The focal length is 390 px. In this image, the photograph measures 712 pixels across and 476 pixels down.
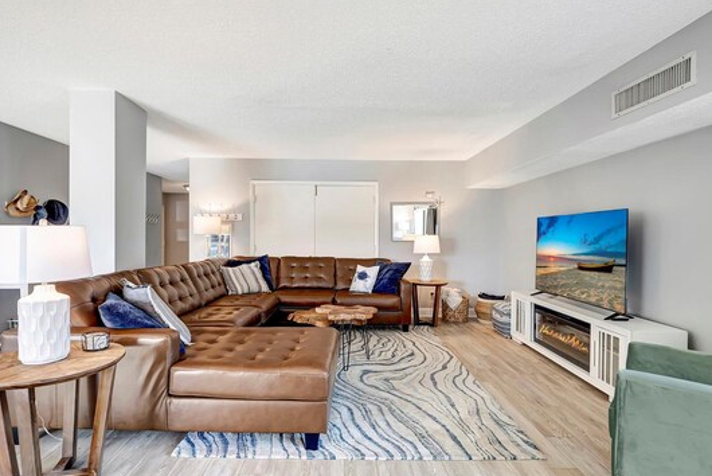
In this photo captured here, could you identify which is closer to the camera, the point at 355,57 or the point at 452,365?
the point at 355,57

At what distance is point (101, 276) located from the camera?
2.70 m

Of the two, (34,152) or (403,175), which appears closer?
(34,152)

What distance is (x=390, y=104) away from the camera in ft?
11.4

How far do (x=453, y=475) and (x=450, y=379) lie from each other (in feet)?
4.28

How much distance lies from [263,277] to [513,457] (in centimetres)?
372

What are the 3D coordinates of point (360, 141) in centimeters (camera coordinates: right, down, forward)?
(6, -121, 489)

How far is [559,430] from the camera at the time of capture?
2467mm

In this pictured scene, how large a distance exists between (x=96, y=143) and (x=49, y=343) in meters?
2.09

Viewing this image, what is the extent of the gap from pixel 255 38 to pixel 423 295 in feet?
14.8

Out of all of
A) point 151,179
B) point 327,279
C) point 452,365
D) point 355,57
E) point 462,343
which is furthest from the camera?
point 151,179

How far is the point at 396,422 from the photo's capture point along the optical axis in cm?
253

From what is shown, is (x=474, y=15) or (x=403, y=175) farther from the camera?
(x=403, y=175)

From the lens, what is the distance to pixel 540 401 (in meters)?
2.91

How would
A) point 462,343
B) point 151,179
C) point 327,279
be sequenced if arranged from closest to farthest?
1. point 462,343
2. point 327,279
3. point 151,179

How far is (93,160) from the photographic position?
3216 millimetres

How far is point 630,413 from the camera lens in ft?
5.65

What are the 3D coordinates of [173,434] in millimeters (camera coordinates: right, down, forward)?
(-1111, 1197, 2403)

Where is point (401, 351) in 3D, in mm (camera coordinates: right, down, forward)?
(464, 1169, 4075)

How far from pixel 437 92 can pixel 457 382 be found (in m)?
2.37

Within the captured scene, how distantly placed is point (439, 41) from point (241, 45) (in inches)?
47.6

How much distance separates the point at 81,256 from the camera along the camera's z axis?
1.88 m

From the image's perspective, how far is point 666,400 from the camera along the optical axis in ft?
5.45
